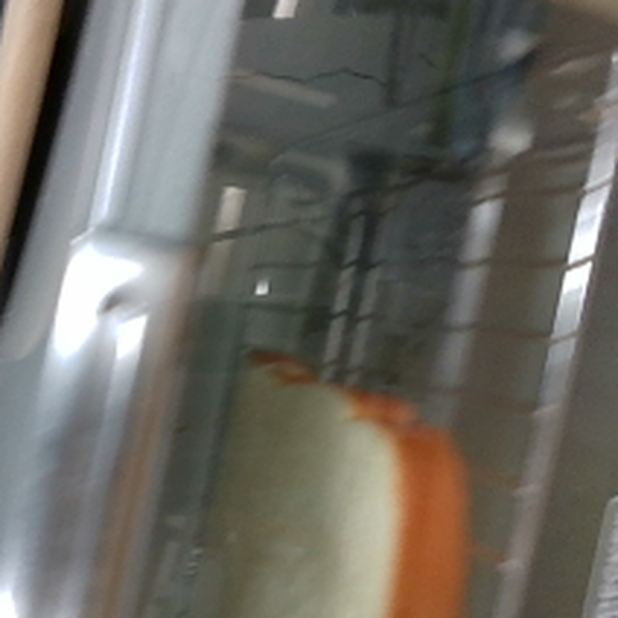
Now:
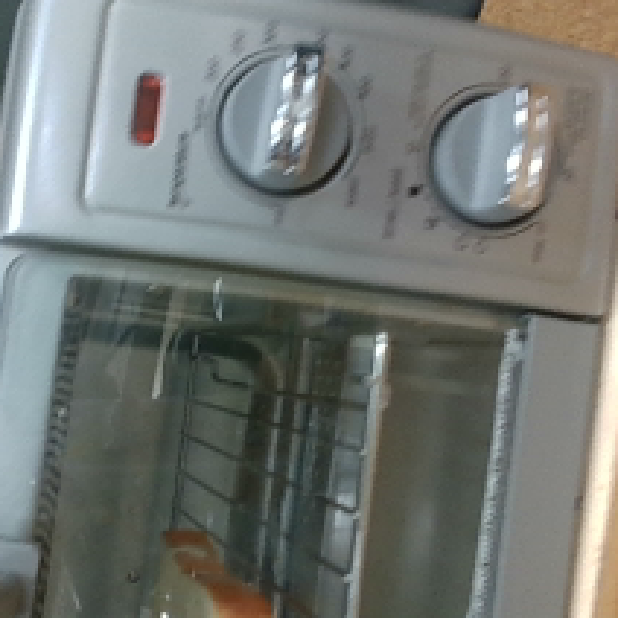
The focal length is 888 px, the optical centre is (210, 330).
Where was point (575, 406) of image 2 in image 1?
out of view
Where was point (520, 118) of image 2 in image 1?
out of view
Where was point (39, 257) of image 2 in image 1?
out of view
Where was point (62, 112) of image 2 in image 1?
out of view
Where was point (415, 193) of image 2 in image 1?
out of view
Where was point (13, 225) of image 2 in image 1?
out of view
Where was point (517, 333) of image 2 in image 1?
out of view
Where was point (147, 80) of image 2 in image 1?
out of view
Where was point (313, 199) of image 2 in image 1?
out of view
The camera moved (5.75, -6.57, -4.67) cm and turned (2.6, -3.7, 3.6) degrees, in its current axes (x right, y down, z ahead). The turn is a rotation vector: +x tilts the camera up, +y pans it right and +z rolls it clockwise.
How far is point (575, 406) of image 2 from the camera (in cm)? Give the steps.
Same point in image 1: out of view, so can't triangulate
Depth by eye ≈ 26.6 cm
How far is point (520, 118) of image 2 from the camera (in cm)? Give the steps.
Same point in image 1: out of view, so can't triangulate
Depth by eye ≈ 24.2 cm
